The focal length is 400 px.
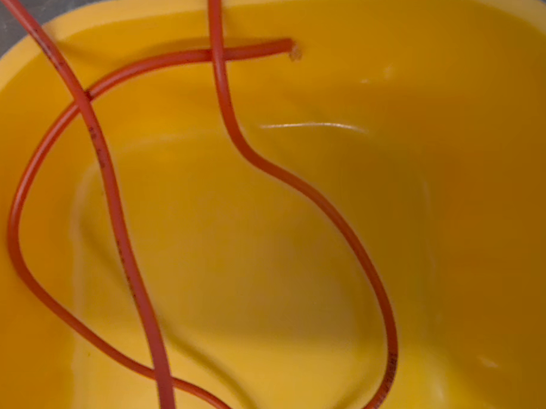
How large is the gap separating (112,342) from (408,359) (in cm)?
10.8

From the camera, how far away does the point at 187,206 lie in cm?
15.2

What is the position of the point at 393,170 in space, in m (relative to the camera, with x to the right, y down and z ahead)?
(0.041, -0.011, 0.165)

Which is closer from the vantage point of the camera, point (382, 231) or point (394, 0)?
point (394, 0)

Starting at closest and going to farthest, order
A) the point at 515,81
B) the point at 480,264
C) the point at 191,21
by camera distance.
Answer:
the point at 191,21 < the point at 515,81 < the point at 480,264

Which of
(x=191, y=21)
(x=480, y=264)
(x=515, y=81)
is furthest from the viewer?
(x=480, y=264)

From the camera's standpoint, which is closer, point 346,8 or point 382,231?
point 346,8

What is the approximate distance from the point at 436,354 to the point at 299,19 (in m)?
0.118

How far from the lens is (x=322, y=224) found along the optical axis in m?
0.160

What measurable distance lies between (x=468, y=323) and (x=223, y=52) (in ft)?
0.382

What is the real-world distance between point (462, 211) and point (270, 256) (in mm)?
64

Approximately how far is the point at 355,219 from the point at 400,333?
41mm

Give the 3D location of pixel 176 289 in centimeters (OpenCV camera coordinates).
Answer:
(-3.7, 3.1, 14.9)

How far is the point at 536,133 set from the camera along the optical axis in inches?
4.93

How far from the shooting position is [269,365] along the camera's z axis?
6.03 inches

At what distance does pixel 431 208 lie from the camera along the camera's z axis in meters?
0.163

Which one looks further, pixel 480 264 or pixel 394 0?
pixel 480 264

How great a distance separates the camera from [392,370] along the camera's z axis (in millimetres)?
160

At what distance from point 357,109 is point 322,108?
0.012 meters

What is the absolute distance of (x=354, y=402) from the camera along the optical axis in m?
0.157

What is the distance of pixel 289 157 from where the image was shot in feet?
0.522

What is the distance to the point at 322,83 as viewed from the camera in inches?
5.48

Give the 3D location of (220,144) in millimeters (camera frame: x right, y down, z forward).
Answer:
(-21, -22, 155)
